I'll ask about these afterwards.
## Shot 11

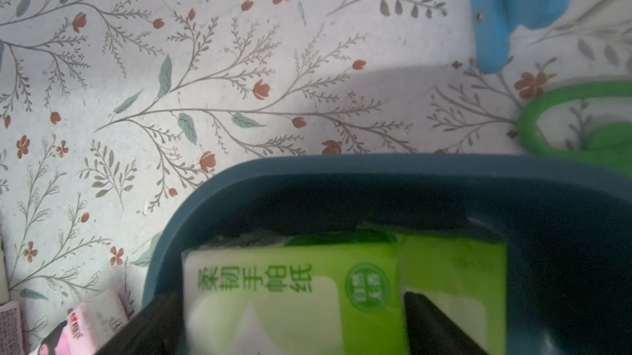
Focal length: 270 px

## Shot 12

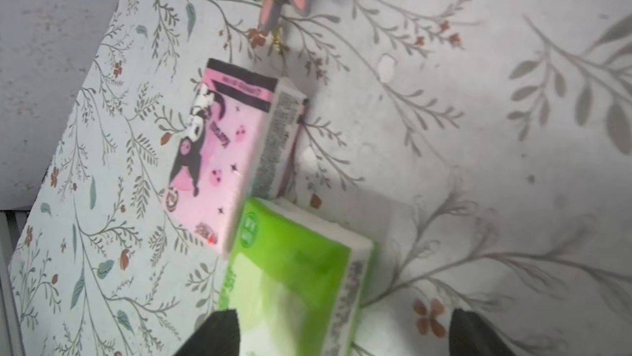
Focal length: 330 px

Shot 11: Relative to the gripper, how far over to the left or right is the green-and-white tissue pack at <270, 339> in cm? Left by 0.6cm.
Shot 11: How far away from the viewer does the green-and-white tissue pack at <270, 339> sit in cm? Around 8.5cm.
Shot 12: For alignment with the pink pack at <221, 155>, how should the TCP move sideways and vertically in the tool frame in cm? Left by 5.3cm, up by 1.9cm.
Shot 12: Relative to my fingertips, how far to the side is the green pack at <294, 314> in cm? Left by 1.6cm.
